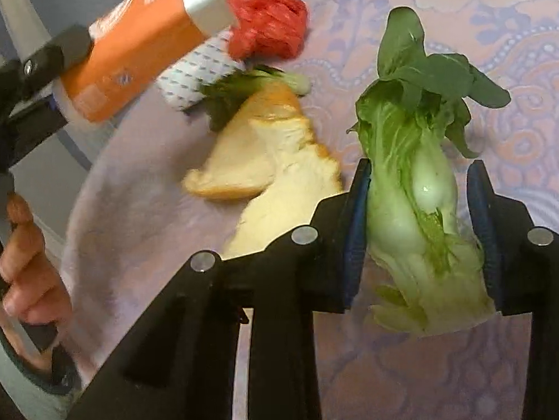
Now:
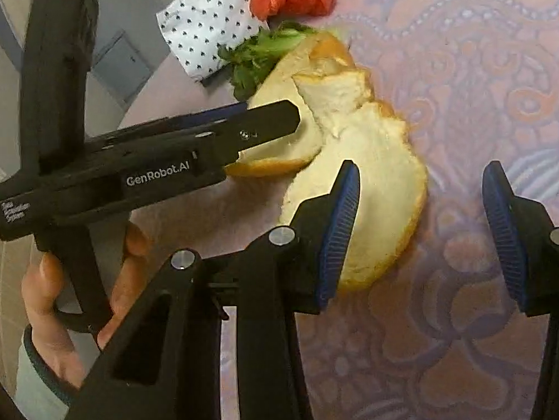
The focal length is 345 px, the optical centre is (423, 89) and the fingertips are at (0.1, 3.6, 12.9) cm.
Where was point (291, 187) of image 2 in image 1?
[246, 211]
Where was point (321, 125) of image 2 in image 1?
[272, 160]
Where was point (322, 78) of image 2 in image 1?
[272, 122]
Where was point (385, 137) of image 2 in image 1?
[321, 175]
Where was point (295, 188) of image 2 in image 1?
[249, 212]
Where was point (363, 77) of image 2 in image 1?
[306, 122]
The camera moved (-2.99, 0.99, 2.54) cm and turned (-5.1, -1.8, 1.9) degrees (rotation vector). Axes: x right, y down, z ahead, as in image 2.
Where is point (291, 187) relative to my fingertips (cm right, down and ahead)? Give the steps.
Match in image 1: (246, 211)
Lens distortion: too large to triangulate
Depth ~ 14.4 cm
Right of the camera ~ -6.0 cm
Down from the camera ~ 4.5 cm
From the fingertips = (right, down, depth) - fingertips = (-6.0, 4.5, 14.4) - (0.1, 3.6, 12.9) = (-6.1, 0.9, 1.5) cm
Between the fingers? no
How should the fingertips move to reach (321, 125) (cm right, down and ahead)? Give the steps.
Match in image 1: (272, 160)
Lens distortion: too large to triangulate
Depth ~ 15.8 cm
Right of the camera = (x - centre x) * depth / focal length = (321 - 423) * 15.8 / 345 = -4.7 cm
Down from the camera = (y - centre y) * depth / focal length = (125 - 89) * 15.8 / 345 = 1.6 cm
From the fingertips = (right, down, depth) - fingertips = (-4.7, 1.6, 15.8) - (0.1, 3.6, 12.9) = (-4.8, -2.0, 2.9) cm
Between the fingers? no
